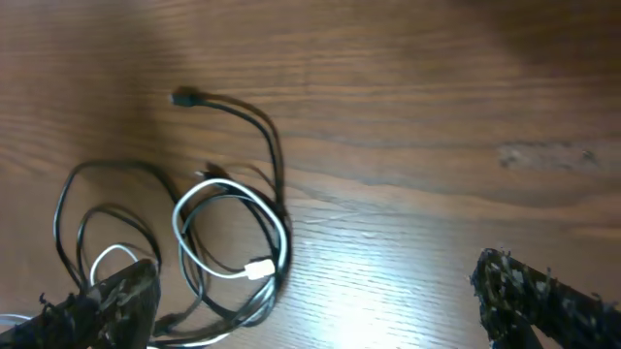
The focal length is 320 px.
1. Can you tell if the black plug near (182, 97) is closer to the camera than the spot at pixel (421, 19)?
nope
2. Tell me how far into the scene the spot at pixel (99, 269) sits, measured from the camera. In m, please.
The spot at pixel (99, 269) sits about 0.349 meters away.
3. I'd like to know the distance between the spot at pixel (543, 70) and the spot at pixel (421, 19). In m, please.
I'd say 0.076 meters.
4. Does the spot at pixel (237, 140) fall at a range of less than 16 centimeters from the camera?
nope
